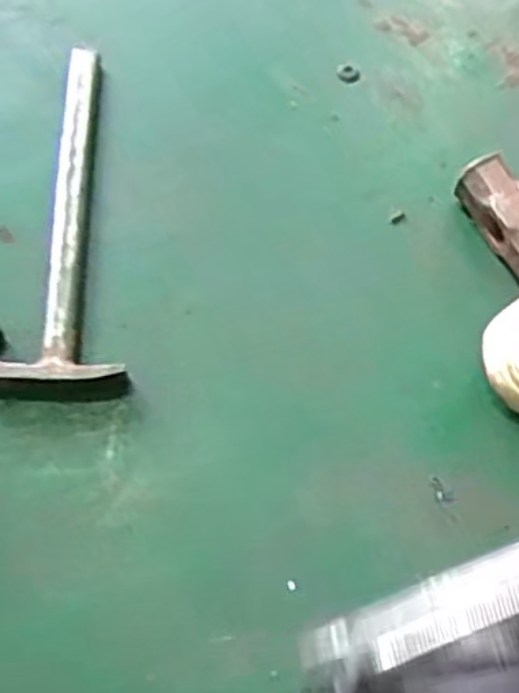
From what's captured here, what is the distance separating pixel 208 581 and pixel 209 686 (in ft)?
0.213

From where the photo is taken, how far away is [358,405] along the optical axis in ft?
1.996

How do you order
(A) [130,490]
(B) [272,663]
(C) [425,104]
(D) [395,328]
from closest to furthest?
(B) [272,663] → (A) [130,490] → (D) [395,328] → (C) [425,104]

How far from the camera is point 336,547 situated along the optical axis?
0.553 metres

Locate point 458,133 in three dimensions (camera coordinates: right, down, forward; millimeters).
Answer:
(167, -178, 719)

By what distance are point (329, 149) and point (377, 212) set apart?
7.1cm

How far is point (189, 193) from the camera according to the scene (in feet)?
2.241

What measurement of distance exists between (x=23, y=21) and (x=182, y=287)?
0.285 metres

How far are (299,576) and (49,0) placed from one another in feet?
1.747

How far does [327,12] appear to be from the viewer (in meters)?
0.769

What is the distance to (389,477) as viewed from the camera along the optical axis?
1.894 ft

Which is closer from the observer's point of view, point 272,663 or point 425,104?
point 272,663

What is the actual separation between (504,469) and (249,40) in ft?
1.387

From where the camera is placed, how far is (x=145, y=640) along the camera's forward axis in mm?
523

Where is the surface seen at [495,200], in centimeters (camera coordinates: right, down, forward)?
(17.7, -11.0, 63.8)

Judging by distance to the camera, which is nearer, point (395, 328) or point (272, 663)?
point (272, 663)

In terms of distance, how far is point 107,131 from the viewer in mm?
698

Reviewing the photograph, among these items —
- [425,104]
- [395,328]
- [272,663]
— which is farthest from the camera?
[425,104]

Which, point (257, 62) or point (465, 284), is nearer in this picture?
point (465, 284)

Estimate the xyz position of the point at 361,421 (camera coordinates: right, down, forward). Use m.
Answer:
(0.073, 0.054, 0.602)

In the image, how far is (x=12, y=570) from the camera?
53.6 centimetres

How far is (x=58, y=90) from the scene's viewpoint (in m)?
0.726

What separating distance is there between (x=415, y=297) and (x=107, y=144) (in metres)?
0.270
